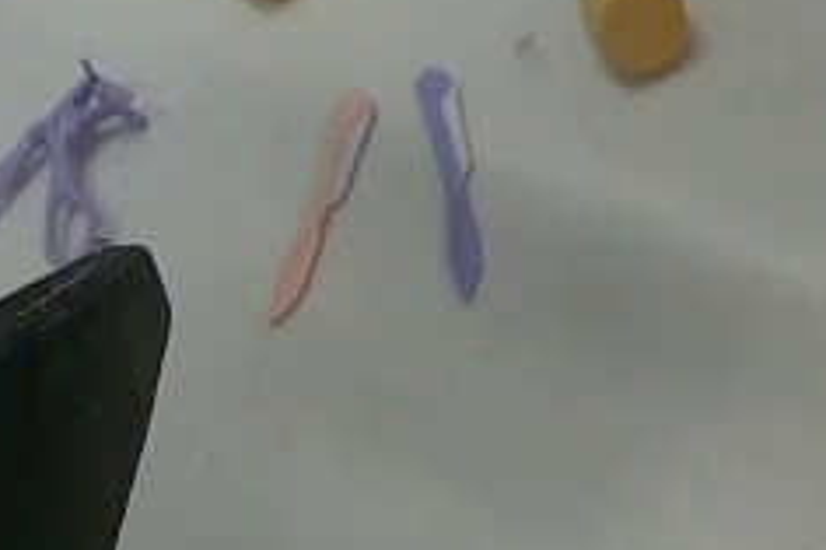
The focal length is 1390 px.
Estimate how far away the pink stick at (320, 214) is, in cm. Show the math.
Real size ≈ 10.2 cm
Endpoints: (284, 321), (362, 92)
Size in pixels = √((362 - 284)² + (321 - 92)²) = 242 px
Distance from the camera = focal length · real size / size in pixels = 1390 · 10.2 / 242 = 58.6 cm
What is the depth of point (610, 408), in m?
0.484
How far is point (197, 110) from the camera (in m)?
0.592
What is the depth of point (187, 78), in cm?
60.2
